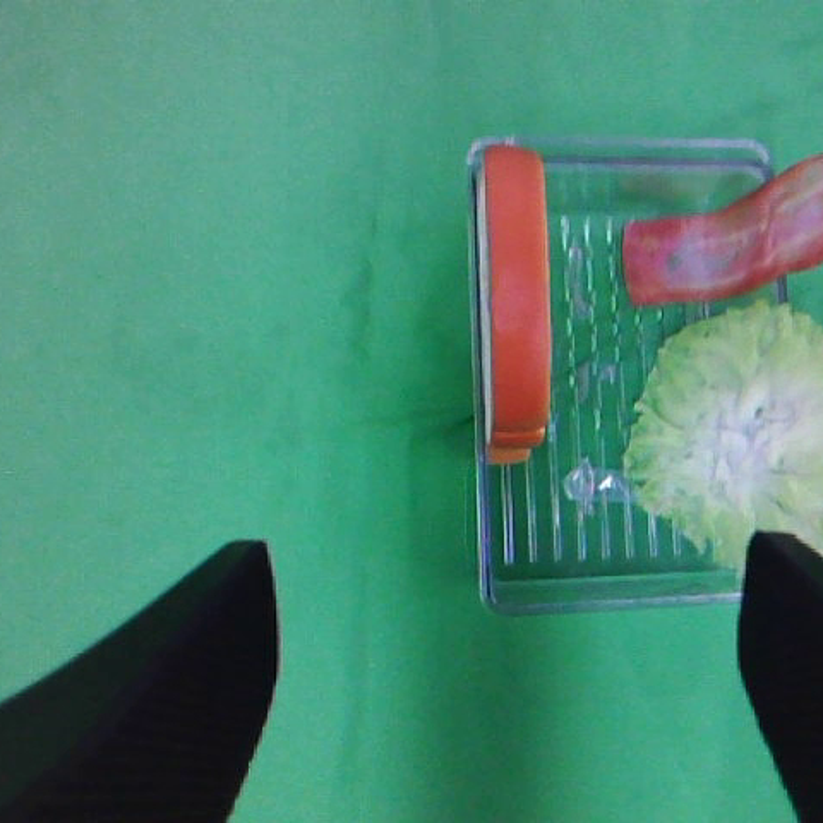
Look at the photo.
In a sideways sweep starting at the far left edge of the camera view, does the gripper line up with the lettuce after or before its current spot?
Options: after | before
after
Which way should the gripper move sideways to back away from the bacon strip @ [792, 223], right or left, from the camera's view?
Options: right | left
left
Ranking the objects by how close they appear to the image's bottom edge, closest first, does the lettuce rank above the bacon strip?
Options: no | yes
yes
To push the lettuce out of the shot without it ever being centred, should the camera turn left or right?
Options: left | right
left
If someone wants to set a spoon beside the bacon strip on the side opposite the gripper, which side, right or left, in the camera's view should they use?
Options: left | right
right
